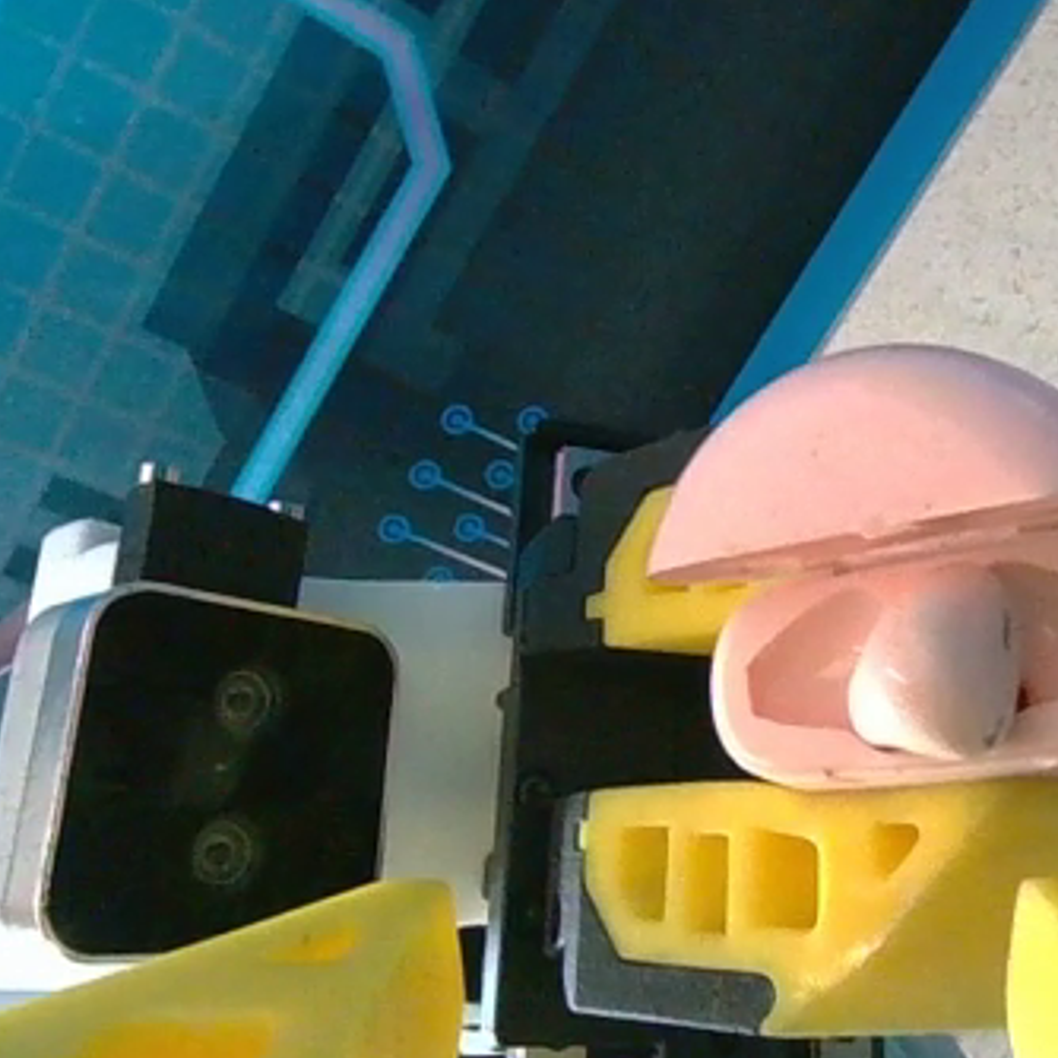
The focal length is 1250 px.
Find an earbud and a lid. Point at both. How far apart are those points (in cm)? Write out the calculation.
Earbud: at (939, 663), depth: about 10.2 cm
Lid: at (875, 451), depth: about 10.4 cm
Gap across the image: about 1.8 cm
Depth gap = 10.4 - 10.2 = 0.2 cm
Total distance = sqrt(gap across the image^2 + depth gap^2) = sqrt(1.8^2 + 0.2^2) = 1.8 cm
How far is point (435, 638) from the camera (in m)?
0.186
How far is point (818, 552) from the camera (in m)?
0.111
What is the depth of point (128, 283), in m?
0.608
